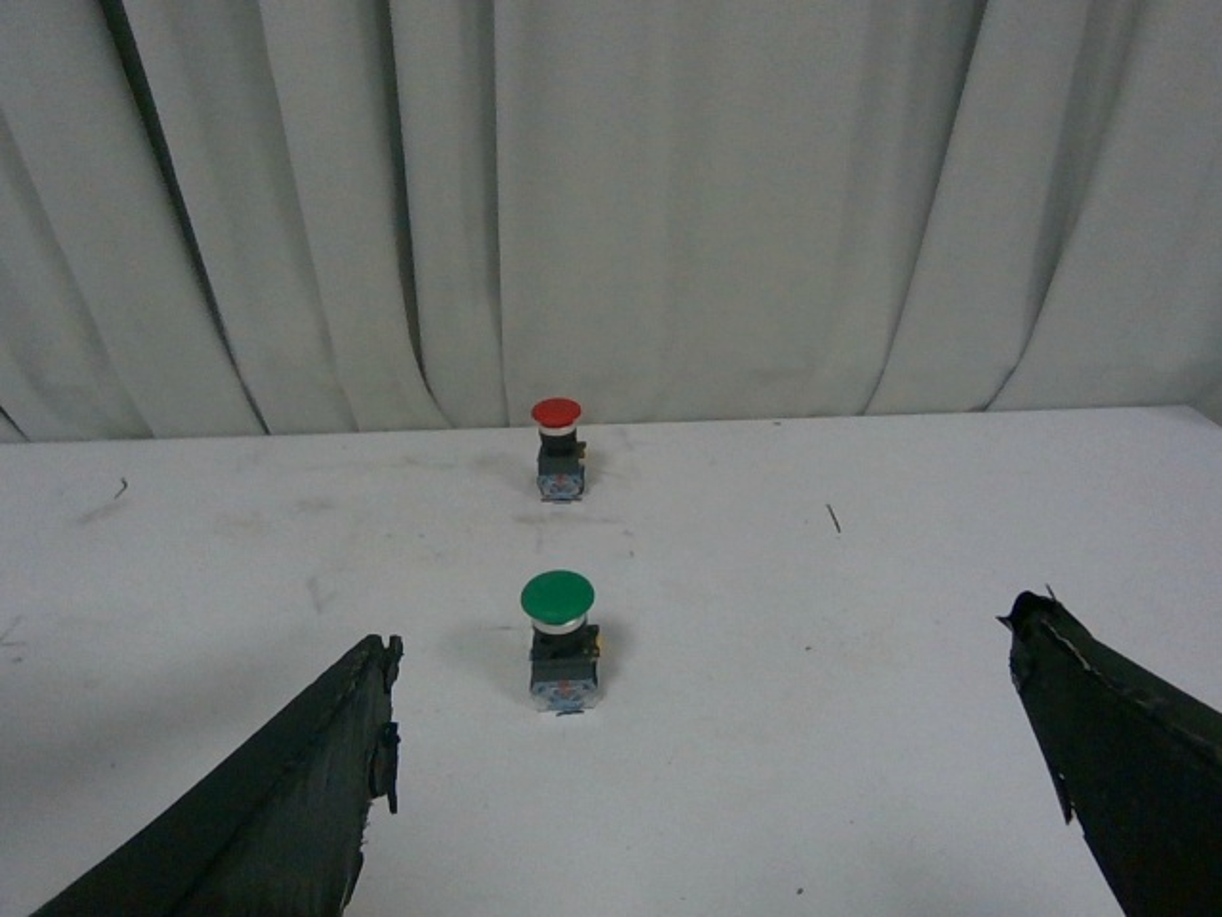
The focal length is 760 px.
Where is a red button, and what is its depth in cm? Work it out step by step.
Position in the image: (558, 411)
Edge pixels: (531, 412), (579, 412)
Apparent size = 579 − 531 = 48 px
Real size ≈ 3.6 cm
Distance from the camera = focal length × real size ÷ apparent size = 760 × 3.6 ÷ 48 = 57.0 cm
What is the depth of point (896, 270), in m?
0.62
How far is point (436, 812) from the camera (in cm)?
37.1
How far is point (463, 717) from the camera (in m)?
0.42
